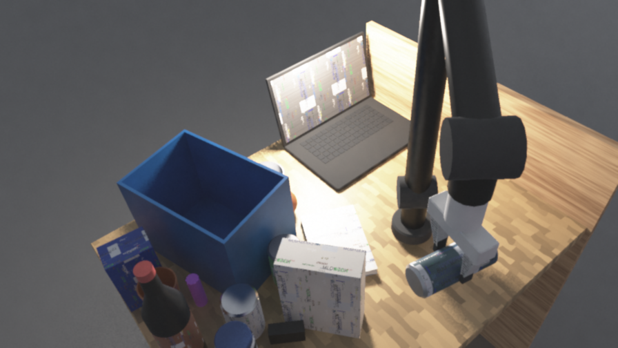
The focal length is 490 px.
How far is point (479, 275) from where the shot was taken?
1.05 meters

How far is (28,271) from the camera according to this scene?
2.03 meters

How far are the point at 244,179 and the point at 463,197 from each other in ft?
1.98

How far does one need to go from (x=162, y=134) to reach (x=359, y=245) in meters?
1.81

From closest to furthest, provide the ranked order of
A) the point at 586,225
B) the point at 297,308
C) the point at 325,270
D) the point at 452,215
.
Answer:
1. the point at 452,215
2. the point at 325,270
3. the point at 297,308
4. the point at 586,225

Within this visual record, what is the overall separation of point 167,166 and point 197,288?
0.29 meters

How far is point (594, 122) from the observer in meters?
2.46

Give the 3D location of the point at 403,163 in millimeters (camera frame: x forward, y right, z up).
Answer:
(1307, 255, 27)

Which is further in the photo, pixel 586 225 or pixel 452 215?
pixel 586 225

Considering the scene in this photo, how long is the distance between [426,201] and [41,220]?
191.5cm

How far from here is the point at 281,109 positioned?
51.61 inches

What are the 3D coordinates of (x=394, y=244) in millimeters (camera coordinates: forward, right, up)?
(1122, 199, -162)

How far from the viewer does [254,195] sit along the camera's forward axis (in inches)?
43.55

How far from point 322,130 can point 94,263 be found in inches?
48.74

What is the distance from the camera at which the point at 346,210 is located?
117.9 cm

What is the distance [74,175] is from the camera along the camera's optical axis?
2.43m

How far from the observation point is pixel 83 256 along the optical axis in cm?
206.8

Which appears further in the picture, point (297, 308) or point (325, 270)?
point (297, 308)

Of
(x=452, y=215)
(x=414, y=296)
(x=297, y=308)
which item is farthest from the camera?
(x=414, y=296)

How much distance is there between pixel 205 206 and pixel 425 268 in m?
0.70

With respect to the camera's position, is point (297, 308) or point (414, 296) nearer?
point (297, 308)

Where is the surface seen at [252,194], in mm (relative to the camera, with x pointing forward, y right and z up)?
(1112, -130, -47)

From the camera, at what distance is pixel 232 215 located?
1.21 meters
